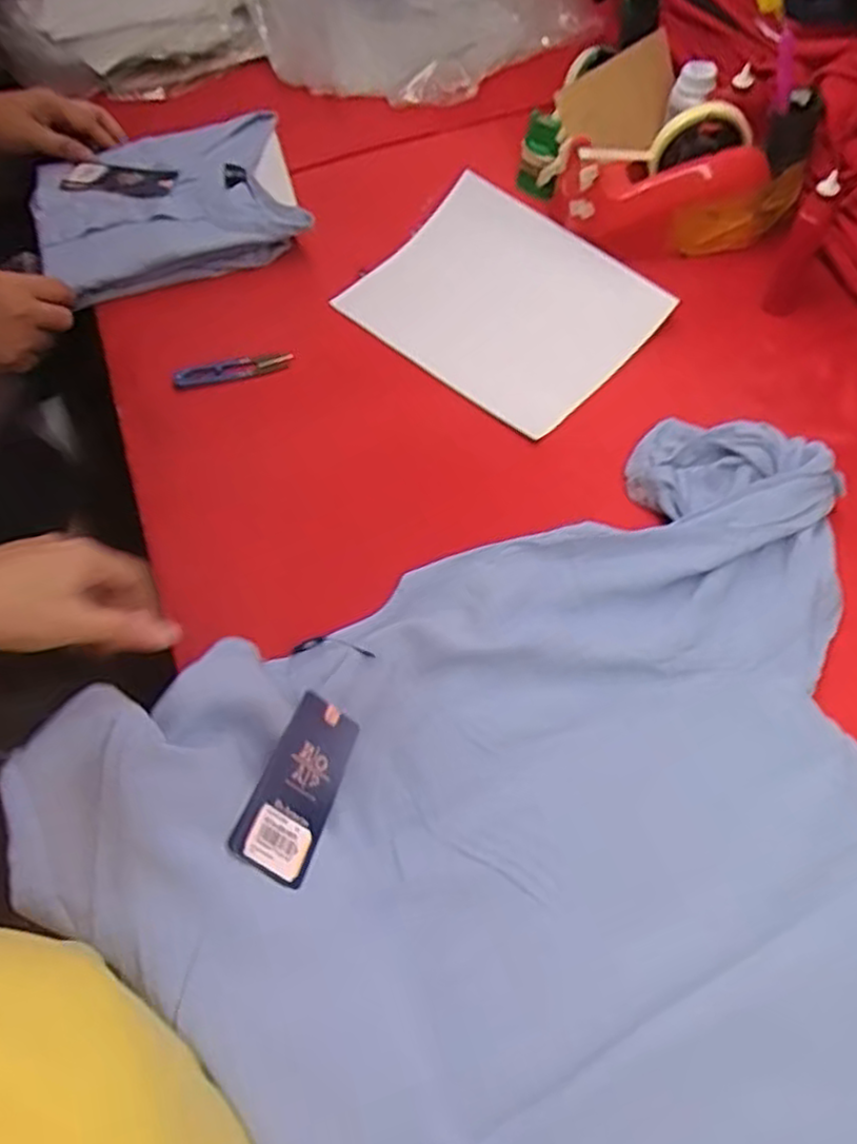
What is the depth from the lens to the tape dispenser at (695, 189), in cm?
71.1
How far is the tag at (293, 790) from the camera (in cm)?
46.2
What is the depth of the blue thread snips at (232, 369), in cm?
68.8
